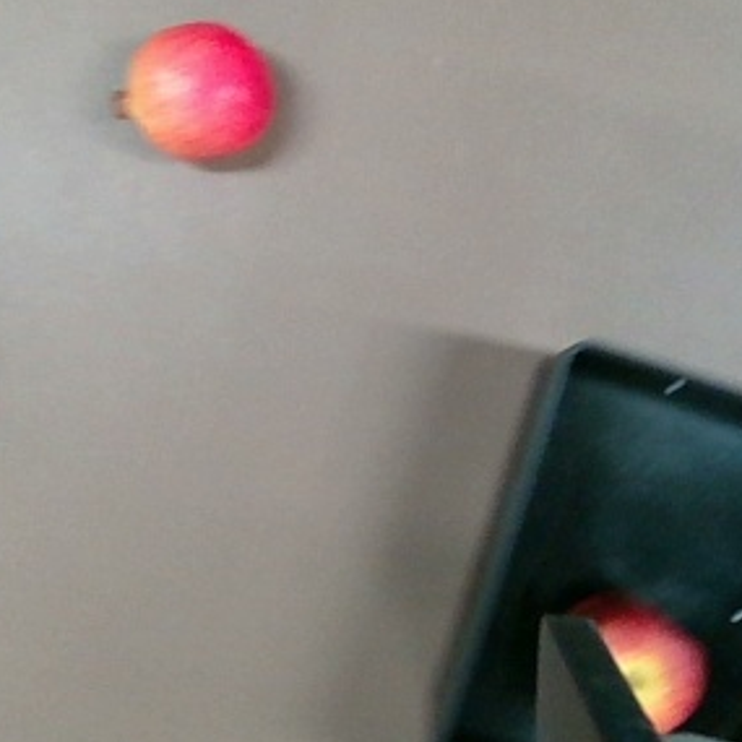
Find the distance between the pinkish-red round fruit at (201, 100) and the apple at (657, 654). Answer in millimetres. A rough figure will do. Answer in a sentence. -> Measured in 3D, the distance from the pinkish-red round fruit at (201, 100) to the apple at (657, 654) is 366 millimetres.
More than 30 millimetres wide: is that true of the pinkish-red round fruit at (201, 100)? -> yes
